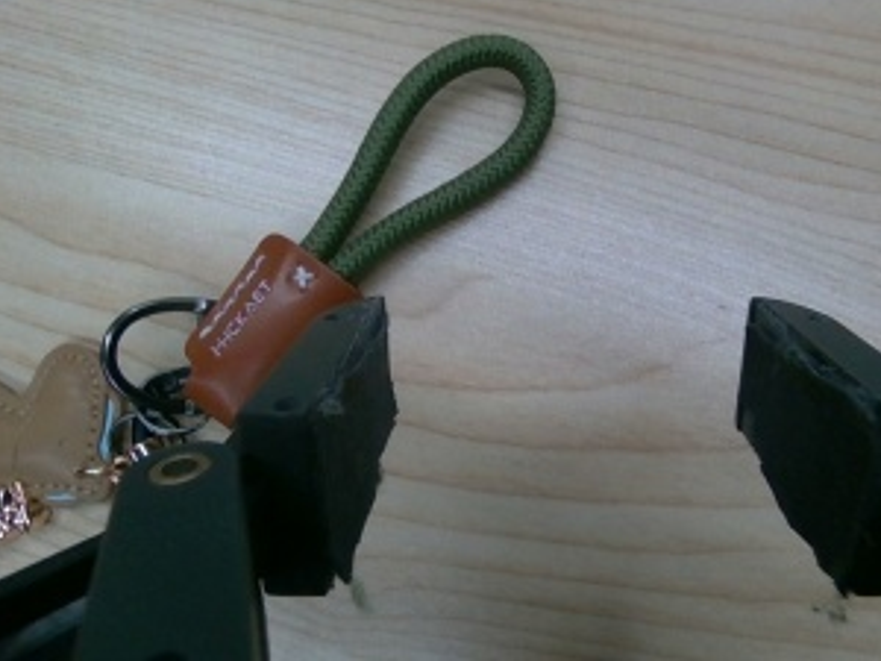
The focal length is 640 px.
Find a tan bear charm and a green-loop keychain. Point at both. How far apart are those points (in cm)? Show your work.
Tan bear charm: at (13, 445), depth ≈ 13.7 cm
Green-loop keychain: at (295, 283), depth ≈ 13.2 cm
Gap across the image ≈ 7.2 cm
Depth gap = 13.7 - 13.2 = 0.5 cm
Total distance = √(gap across the image² + depth gap²) = √(7.2² + 0.5²) = 7.2 cm
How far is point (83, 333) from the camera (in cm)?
14.4
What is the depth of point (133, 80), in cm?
15.2
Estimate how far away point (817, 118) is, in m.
0.146
